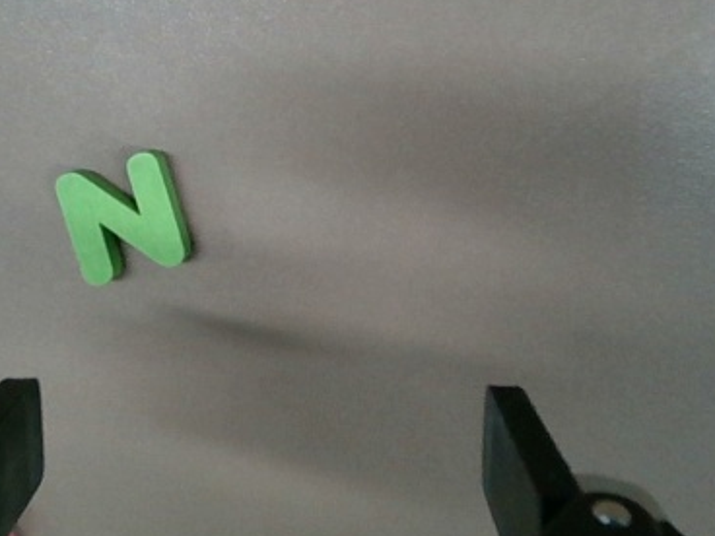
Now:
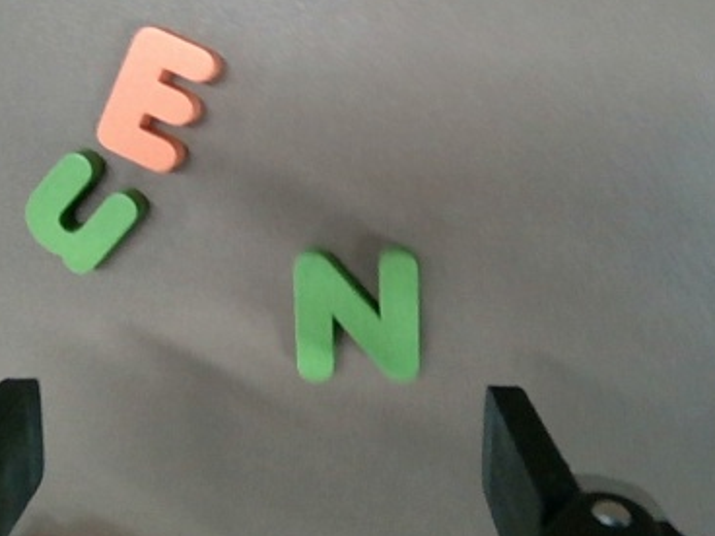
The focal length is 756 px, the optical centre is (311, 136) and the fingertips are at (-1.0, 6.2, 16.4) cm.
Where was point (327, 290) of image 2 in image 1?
[89, 201]
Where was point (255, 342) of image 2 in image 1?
[50, 267]
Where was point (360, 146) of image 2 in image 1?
[93, 73]
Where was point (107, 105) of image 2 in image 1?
out of view
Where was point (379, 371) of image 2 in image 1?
[154, 263]
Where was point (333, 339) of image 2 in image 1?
[106, 244]
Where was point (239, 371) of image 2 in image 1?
[43, 296]
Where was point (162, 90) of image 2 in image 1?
out of view
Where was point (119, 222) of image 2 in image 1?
out of view
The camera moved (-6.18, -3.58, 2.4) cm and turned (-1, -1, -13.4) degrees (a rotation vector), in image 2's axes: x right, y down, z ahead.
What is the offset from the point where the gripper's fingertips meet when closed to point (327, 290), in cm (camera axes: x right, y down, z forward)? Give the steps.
Same point in image 1: (89, 201)
Lens distortion: small
Corrected for the turn = (89, 201) rotated by (1, 1, 13.4) degrees = (96, 136)
Disparity in x = 96 - 327 = -231 px
Pixels from centre = 96 - 311 = -215 px
Depth = (focal length · move right - pixels from centre · move ahead) / disparity = (756 · (-6.18) - (-215) · 2.4) / (-231) = (-4672.08 - (-516)) / (-231) = -4156.08 / (-231) = 18.0 cm
Right of the camera = (x - centre x) · depth / focal length = (327 - 311) · 18.0 / 756 = 0.4 cm
Down from the camera = (y - centre y) · depth / focal length = (290 - 136) · 18.0 / 756 = 3.7 cm
From the fingertips = (right, down, depth) - fingertips = (0.4, 3.7, 18.0) - (-1.0, 6.2, 16.4) = (1.4, -2.5, 1.6) cm
Between the fingers? no
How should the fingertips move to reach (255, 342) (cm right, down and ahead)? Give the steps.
Same point in image 1: (50, 267)
Lens distortion: small
Corrected for the turn = (50, 267) rotated by (1, 1, 13.4) degrees = (44, 191)
Disparity in x = 44 - 255 = -211 px
Pixels from centre = 44 - 311 = -267 px
Depth = (focal length · move right - pixels from centre · move ahead) / disparity = (756 · (-6.18) - (-267) · 2.4) / (-211) = (-4672.08 - (-640.8)) / (-211) = -4031.28 / (-211) = 19.1 cm
Right of the camera = (x - centre x) · depth / focal length = (255 - 311) · 19.1 / 756 = -1.4 cm
Down from the camera = (y - centre y) · depth / focal length = (342 - 136) · 19.1 / 756 = 5.2 cm
From the fingertips = (right, down, depth) - fingertips = (-1.4, 5.2, 19.1) - (-1.0, 6.2, 16.4) = (-0.4, -1.0, 2.7) cm
Between the fingers? no
